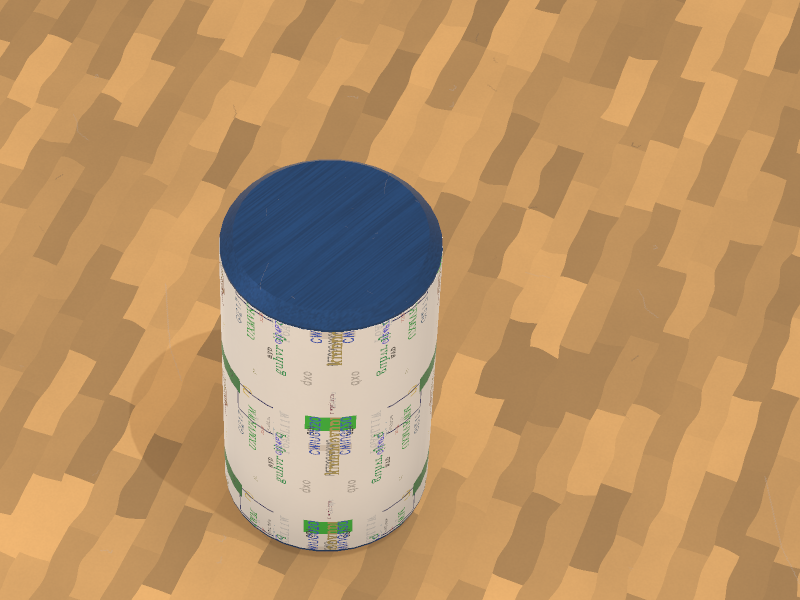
the can near <328, 351> width estimate: 6.5 centimetres
